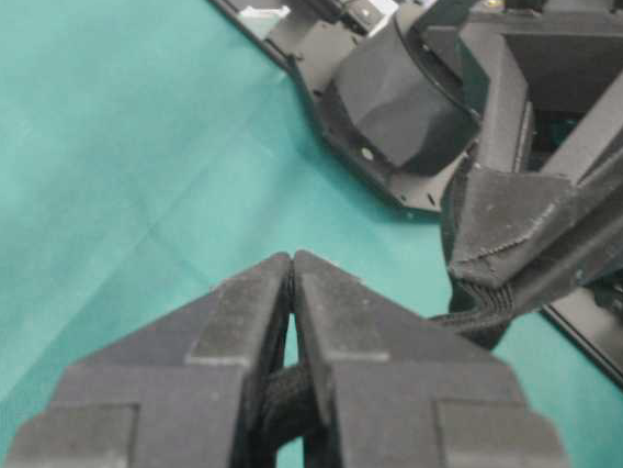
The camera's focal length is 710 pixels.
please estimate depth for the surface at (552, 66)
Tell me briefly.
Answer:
Looking through the camera, the surface at (552, 66) is about 21.0 cm away.
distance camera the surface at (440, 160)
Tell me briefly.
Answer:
Relative to the camera, the surface at (440, 160) sits at a depth of 63.3 cm.
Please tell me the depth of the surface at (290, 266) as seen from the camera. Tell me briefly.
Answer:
From the viewpoint of this photo, the surface at (290, 266) is 14.8 cm away.
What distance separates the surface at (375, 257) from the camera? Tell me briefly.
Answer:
In camera coordinates, the surface at (375, 257) has a depth of 55.6 cm.
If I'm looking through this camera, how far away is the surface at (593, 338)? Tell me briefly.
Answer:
Seen from the camera, the surface at (593, 338) lies at a depth of 71.5 cm.
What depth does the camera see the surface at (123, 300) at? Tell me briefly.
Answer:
The camera sees the surface at (123, 300) at a depth of 37.7 cm.
